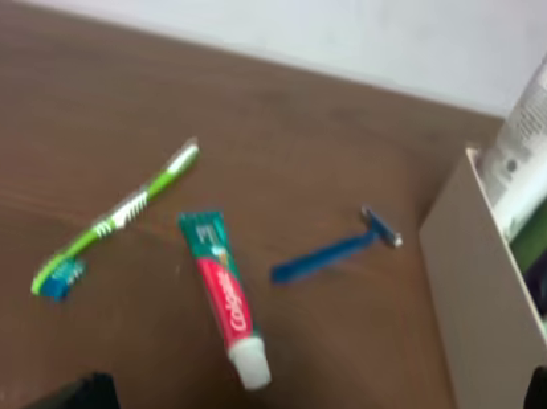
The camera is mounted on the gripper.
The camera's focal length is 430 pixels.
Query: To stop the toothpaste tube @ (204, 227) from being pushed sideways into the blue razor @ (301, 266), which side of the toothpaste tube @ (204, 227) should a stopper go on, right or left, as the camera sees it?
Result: Right
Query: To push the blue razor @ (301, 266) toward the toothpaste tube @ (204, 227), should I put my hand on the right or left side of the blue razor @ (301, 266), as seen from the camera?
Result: Right
